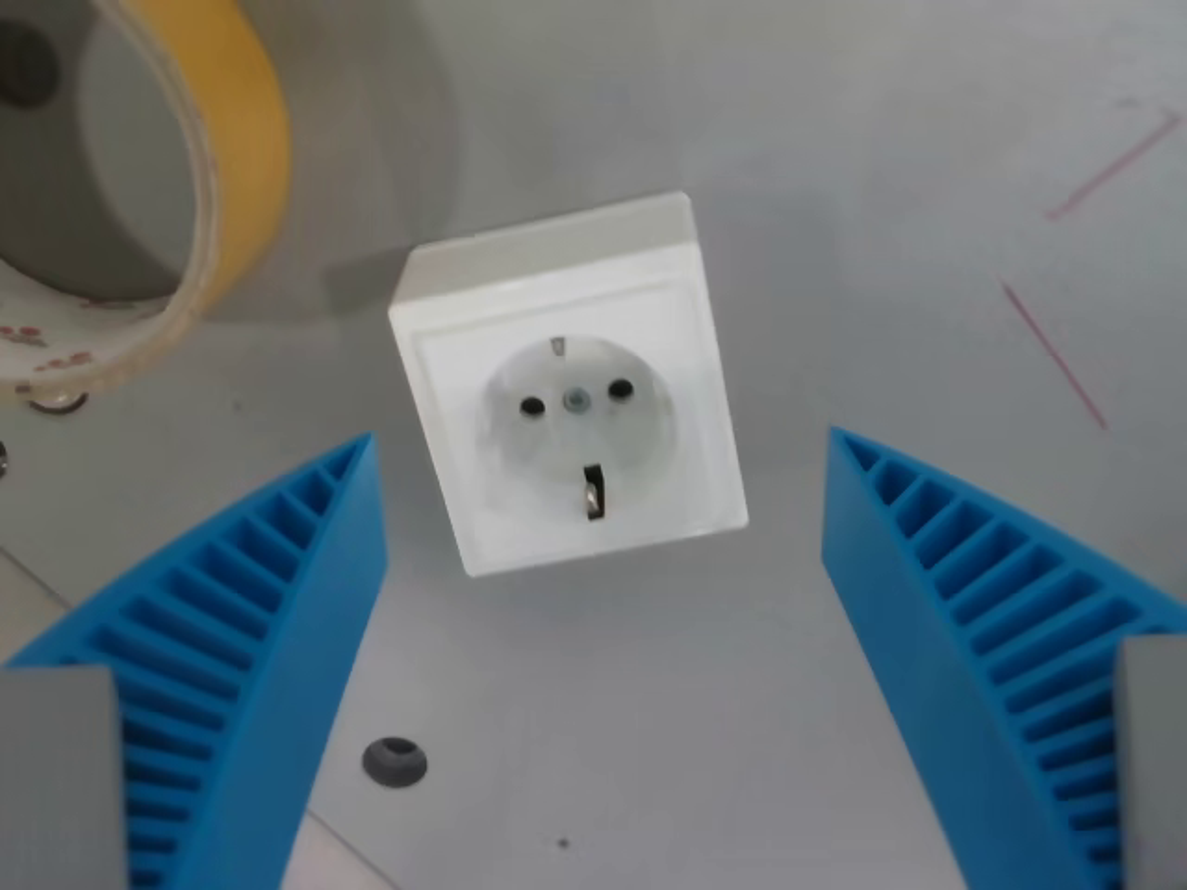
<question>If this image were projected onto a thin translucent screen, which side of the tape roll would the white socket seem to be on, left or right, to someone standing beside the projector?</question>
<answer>right</answer>
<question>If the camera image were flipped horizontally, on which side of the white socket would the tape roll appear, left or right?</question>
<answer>right</answer>
